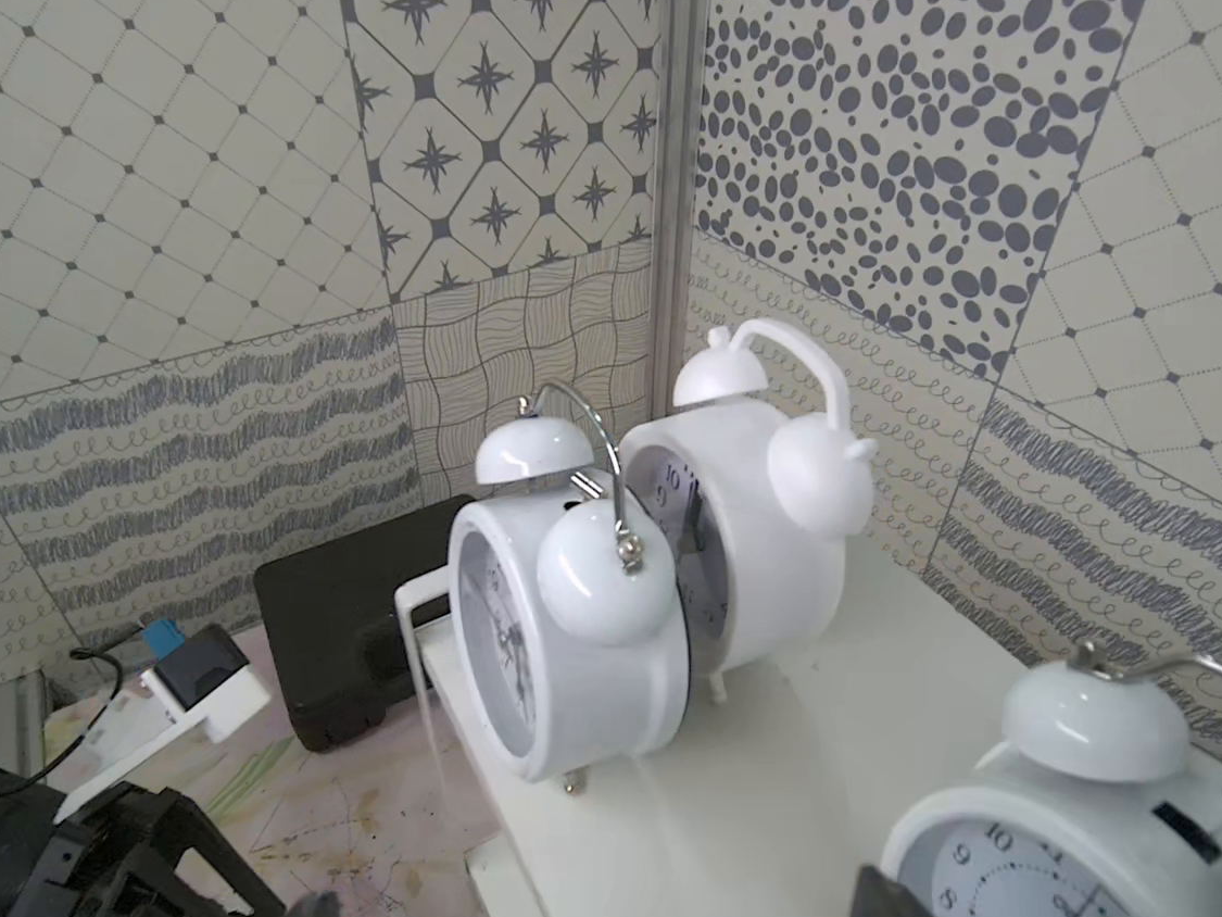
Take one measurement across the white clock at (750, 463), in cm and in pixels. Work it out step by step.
Actual size ≈ 9.7 cm
Opposite edges: (709, 347), (812, 637)
Size in the image = sqrt((812 - 709)^2 + (637 - 347)^2) = 308 px
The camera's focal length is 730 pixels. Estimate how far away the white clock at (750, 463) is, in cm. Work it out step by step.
Depth = focal length * actual size / size in the image = 730 * 9.7 / 308 = 23.0 cm
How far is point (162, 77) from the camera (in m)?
0.514
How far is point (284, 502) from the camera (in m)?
0.737
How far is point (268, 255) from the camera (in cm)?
61.3
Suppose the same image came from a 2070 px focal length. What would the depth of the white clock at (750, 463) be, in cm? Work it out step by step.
Depth = focal length * actual size / size in the image = 2070 * 9.7 / 308 = 65.2 cm
